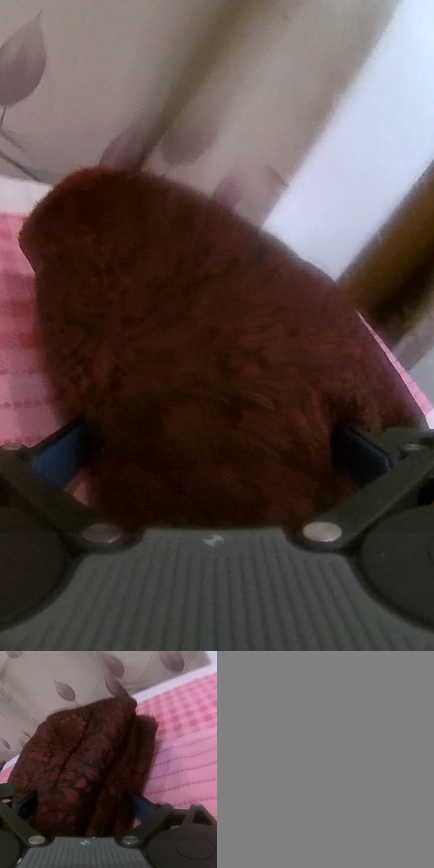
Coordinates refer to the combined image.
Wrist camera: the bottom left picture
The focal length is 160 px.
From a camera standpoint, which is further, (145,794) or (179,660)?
(179,660)

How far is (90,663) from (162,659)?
0.188m

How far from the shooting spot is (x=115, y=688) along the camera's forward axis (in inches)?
16.03

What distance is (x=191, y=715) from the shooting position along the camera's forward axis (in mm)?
216

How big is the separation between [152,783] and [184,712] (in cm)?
13.6

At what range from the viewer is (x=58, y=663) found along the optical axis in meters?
0.378

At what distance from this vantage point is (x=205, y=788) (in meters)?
0.135

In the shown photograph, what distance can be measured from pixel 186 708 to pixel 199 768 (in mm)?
126

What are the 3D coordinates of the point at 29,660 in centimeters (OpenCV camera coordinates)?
(-23.2, -30.7, 37.6)

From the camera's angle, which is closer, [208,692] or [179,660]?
[208,692]

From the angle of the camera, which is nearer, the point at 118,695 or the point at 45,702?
the point at 118,695

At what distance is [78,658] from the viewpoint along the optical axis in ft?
1.183

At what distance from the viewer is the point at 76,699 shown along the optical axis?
0.464m

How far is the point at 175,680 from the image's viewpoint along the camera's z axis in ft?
1.062

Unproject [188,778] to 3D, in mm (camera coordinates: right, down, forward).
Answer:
(87, 20, 155)

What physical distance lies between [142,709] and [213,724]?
0.168 metres

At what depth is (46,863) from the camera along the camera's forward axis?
4.3 cm
